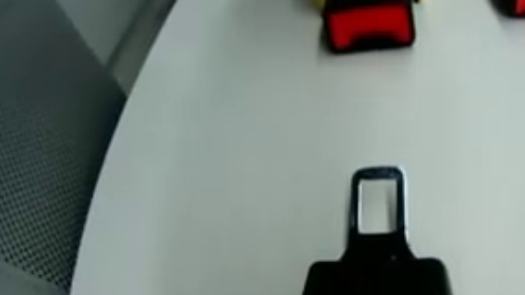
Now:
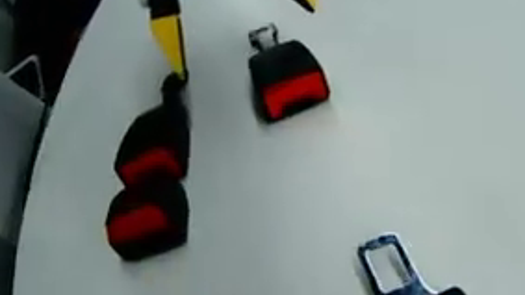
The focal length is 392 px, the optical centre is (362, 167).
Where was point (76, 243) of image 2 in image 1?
[232, 86]
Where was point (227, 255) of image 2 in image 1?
[458, 141]
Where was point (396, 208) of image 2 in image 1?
out of view
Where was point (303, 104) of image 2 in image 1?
out of view
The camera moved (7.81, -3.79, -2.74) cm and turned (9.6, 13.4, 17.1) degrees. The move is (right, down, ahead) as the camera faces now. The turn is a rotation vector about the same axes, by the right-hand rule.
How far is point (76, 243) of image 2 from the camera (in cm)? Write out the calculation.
Same point in image 1: (232, 86)
Lens distortion: too large to triangulate
Depth ≈ 23.1 cm
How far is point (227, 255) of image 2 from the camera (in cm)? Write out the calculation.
Same point in image 1: (458, 141)
Lens distortion: too large to triangulate
Depth ≈ 20.8 cm
